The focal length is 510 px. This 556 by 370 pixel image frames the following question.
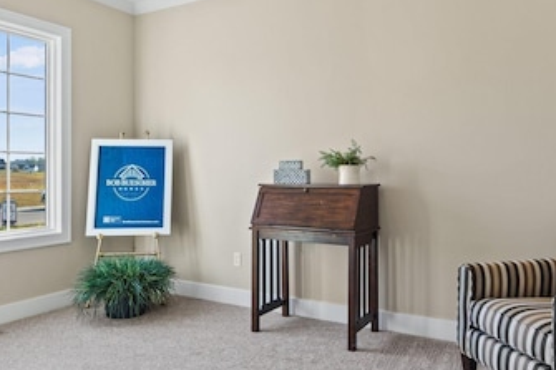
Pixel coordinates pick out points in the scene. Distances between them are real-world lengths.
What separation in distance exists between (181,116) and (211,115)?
351mm

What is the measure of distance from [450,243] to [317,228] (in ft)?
2.90

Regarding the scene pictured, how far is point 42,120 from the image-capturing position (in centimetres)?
434

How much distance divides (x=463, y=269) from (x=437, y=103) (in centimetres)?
122

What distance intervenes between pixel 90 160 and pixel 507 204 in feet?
11.1

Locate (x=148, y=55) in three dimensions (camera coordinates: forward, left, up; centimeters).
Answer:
(485, 121, 123)

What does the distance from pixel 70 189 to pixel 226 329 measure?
1.86m

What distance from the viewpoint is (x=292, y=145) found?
13.2 feet

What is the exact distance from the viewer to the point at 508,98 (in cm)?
312

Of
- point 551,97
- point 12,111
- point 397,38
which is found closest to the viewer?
point 551,97

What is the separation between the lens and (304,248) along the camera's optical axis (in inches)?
157

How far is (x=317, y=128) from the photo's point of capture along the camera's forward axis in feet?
12.7

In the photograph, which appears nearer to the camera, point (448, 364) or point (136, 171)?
point (448, 364)

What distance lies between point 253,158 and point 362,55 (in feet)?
4.04

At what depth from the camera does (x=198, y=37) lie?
14.7 ft

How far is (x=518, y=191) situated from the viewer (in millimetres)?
3094

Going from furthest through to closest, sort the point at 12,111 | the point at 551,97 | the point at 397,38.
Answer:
the point at 12,111 > the point at 397,38 > the point at 551,97

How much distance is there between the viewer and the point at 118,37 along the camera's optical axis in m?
4.81

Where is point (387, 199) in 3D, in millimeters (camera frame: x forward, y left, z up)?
(3595, -782, -102)

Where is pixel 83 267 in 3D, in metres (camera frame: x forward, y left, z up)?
(4.54, 1.67, -0.71)

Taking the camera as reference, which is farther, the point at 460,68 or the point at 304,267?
the point at 304,267

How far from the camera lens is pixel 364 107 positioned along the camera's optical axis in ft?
12.0
